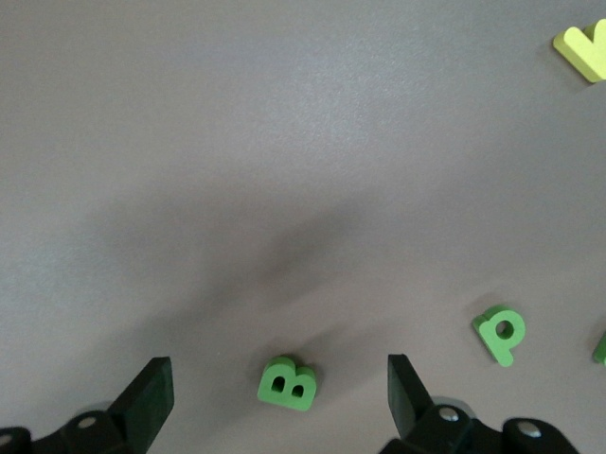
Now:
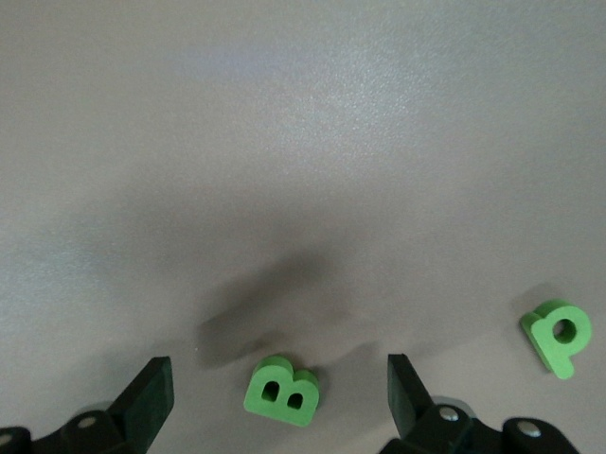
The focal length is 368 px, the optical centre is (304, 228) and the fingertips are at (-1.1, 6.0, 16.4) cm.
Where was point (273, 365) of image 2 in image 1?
[279, 364]
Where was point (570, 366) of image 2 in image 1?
[510, 356]
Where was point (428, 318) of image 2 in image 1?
[400, 320]
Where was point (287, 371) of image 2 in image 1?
[291, 368]
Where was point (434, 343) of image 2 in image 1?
[405, 340]
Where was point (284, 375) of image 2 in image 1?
[288, 371]
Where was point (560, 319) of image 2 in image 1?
[500, 320]
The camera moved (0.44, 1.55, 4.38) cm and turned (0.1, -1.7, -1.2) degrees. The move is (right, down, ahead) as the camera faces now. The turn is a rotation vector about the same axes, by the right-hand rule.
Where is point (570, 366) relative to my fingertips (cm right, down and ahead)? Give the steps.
In image 1: (510, 356)
Lens distortion: small
With the camera's turn undone = (510, 356) rotated by (-0.1, 1.7, 1.2) degrees = (522, 363)
Disparity in x = 522 - 570 = -48 px
Pixels from centre = 522 - 304 = 218 px
Depth = (focal length × move right - pixels from centre × move ahead) / disparity = (368 × 0.44 - 218 × 4.38) / (-48) = (161.92 - 954.84) / (-48) = -792.92 / (-48) = 16.5 cm
Right of the camera ≈ 12.1 cm
Down from the camera ≈ 6.3 cm
Offset = (right, down, depth) - fingertips = (12.1, 6.3, 16.5) - (-1.1, 6.0, 16.4) = (13.2, 0.3, 0.1) cm
Between the fingers? no
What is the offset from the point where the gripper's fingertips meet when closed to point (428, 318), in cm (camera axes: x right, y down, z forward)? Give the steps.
In image 1: (400, 320)
Lens distortion: small
With the camera's turn undone = (400, 320) rotated by (-0.1, 1.7, 1.2) degrees = (410, 324)
Disparity in x = 410 - 428 = -18 px
Pixels from centre = 410 - 304 = 106 px
Depth = (focal length × move right - pixels from centre × move ahead) / disparity = (368 × 0.44 - 106 × 4.38) / (-18) = (161.92 - 464.28) / (-18) = -302.36 / (-18) = 16.8 cm
Right of the camera = (x - centre x) × depth / focal length = (428 - 304) × 16.8 / 368 = 5.7 cm
Down from the camera = (y - centre y) × depth / focal length = (318 - 228) × 16.8 / 368 = 4.1 cm
Offset = (right, down, depth) - fingertips = (5.7, 4.1, 16.8) - (-1.1, 6.0, 16.4) = (6.8, -1.9, 0.4) cm
Between the fingers? no
